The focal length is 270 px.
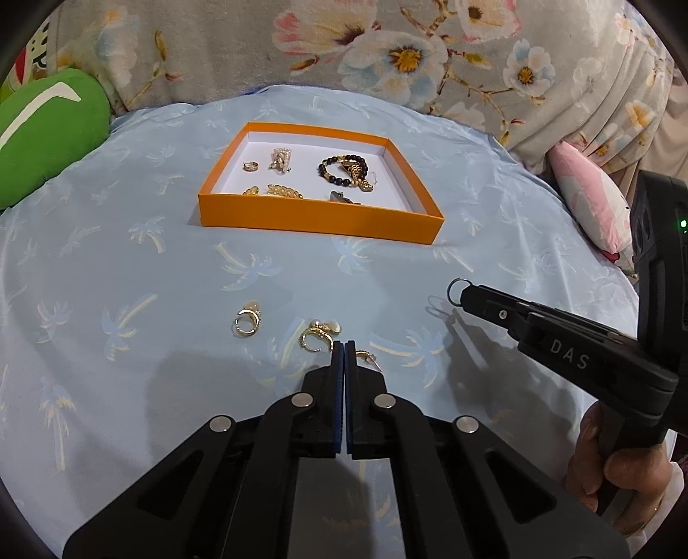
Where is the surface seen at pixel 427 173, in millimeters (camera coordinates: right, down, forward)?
(126, -159, 361)

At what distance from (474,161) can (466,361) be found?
1.364 feet

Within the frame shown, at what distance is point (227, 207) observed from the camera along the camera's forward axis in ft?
0.607

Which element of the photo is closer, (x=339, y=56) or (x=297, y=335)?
(x=297, y=335)

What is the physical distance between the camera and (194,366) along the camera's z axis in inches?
4.74

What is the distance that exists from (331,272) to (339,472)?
0.428 feet

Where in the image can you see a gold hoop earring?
[365,357]

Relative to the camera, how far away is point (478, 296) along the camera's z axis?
0.508 ft

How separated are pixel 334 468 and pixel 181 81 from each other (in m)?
0.608

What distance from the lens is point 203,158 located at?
27.2cm

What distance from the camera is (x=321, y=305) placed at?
168 millimetres

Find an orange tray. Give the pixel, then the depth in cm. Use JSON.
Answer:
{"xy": [320, 221], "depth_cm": 20.7}

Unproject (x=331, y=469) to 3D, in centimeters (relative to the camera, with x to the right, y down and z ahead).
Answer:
(-0.6, 9.0, 10.2)

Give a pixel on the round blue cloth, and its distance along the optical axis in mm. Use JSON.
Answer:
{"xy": [129, 258], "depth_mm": 155}

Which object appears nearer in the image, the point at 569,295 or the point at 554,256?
the point at 569,295

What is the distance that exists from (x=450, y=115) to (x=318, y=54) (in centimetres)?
34.0

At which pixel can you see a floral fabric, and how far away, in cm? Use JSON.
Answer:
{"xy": [387, 56], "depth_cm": 37.6}

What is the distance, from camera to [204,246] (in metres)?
0.181

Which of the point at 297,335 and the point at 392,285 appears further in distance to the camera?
the point at 392,285

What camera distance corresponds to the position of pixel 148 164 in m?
0.250

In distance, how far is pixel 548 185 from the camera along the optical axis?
59.0cm

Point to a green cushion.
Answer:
(43,133)

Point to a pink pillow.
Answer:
(589, 198)
